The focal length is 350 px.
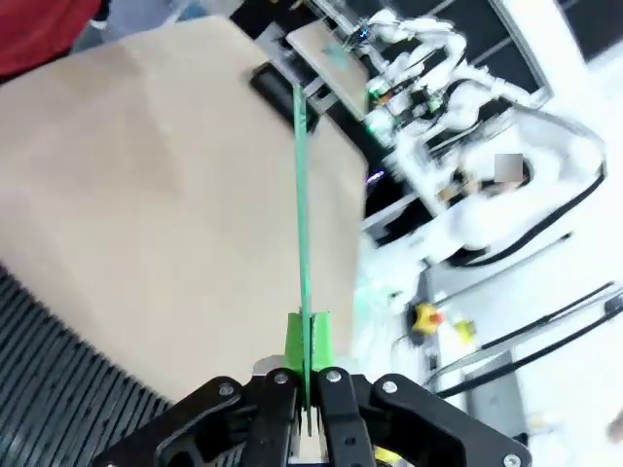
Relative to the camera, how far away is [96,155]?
328 mm

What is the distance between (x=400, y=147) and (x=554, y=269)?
1.815m

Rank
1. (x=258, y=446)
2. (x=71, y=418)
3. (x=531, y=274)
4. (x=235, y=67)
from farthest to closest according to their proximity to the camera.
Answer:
(x=531, y=274) → (x=235, y=67) → (x=71, y=418) → (x=258, y=446)

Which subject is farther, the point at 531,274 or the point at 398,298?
the point at 531,274

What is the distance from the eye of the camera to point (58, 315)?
0.227 m

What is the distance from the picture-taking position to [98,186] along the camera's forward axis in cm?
31.4

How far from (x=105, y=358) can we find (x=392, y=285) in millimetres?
808

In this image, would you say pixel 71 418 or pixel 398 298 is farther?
pixel 398 298

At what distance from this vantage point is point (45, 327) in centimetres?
20.0

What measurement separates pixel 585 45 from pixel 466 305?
4033 mm

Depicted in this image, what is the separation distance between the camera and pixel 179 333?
314mm

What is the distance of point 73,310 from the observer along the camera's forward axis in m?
0.240

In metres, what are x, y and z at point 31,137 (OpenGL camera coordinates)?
(-0.282, 0.102, -0.266)

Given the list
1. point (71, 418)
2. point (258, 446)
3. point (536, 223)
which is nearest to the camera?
point (258, 446)

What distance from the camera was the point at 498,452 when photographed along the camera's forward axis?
7.4 cm

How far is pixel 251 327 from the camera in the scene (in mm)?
393

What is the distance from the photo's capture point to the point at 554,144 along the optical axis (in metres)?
0.731

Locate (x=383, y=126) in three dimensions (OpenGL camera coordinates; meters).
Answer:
(0.410, 0.637, -1.918)

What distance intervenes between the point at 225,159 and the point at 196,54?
0.840 ft

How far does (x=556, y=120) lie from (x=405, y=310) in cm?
71.3

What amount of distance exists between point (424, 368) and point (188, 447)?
3.466ft

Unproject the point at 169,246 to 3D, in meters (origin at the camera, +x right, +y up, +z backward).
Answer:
(-0.150, -0.008, -0.355)

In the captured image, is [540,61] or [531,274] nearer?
[531,274]
